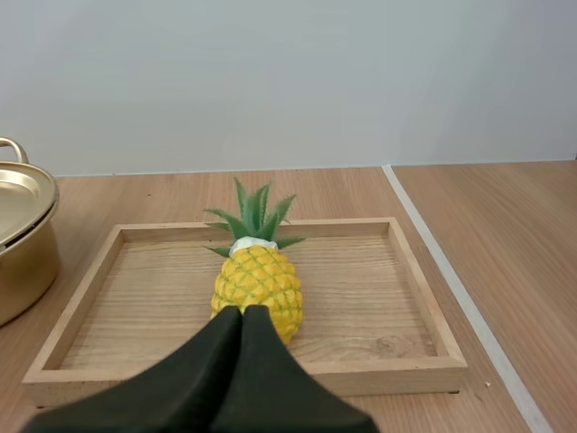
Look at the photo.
What's the depth of pixel (80,70) in this frame, in mm?
=> 413 mm
Say whether pixel (83,239) is located less than 200 mm from the camera that shot this. (Y/N)
=> N
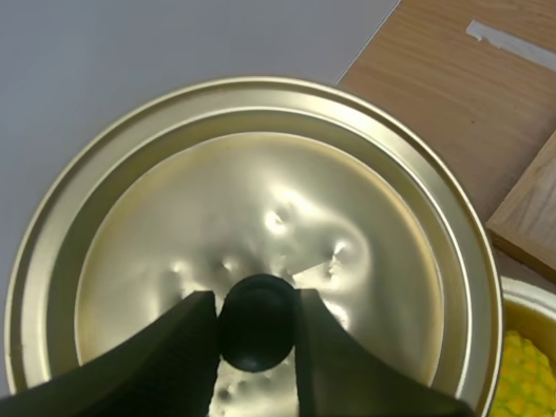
What's the depth of pixel (529,8) in this frame, in mm?
=> 284 mm
Say whether pixel (416,225) is located less than 290 mm from the camera that shot this. (Y/N)
=> Y
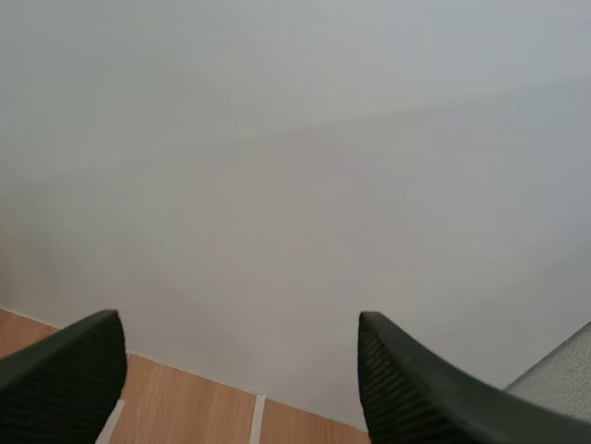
What's the depth of pixel (553,168) in this frame, in mm?
=> 348 mm
Say whether pixel (131,123) is located less than 700 mm from the camera that shot this. (Y/N)
=> Y
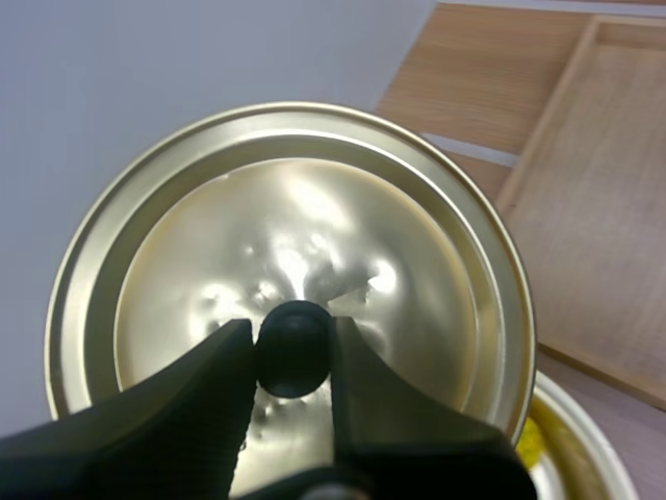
What's the depth of pixel (184,275) in this frame, in mm?
=> 145 mm
Say whether pixel (401,364) is located less than 200 mm from the camera that shot this. (Y/N)
=> Y
